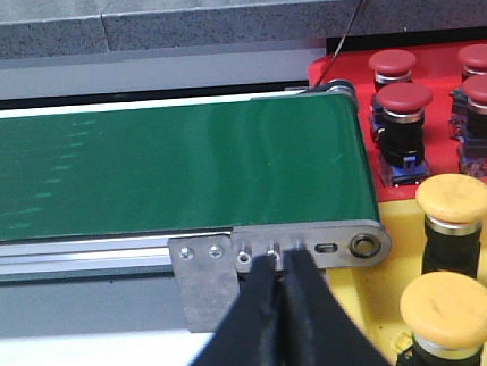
(1) with the red dome-capped button at (397, 97) as reference, is the yellow mushroom-capped button at (447, 309) up or down in the image
Solution: down
(2) Measured from the camera, is the yellow mushroom-capped button at (447, 309) farther or closer than the red dome-capped button at (397, 97)?
Solution: closer
(3) Is the red dome-capped button at (397, 97) too wide to fit between gripper fingers opened all the way to 25 mm? Return a boolean.
Solution: true
